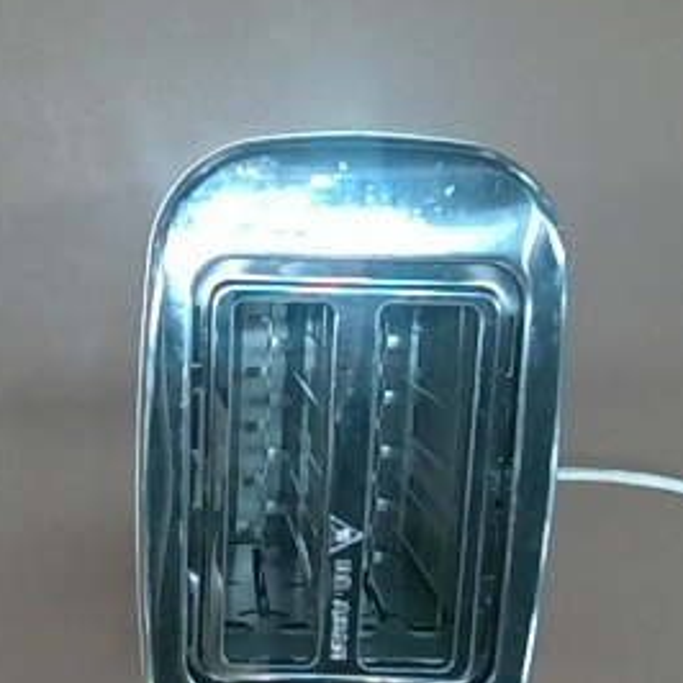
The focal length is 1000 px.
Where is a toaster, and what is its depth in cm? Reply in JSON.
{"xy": [355, 458], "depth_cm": 36.6}
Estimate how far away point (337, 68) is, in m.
0.514
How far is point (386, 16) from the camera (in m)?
0.509
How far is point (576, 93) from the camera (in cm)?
51.4
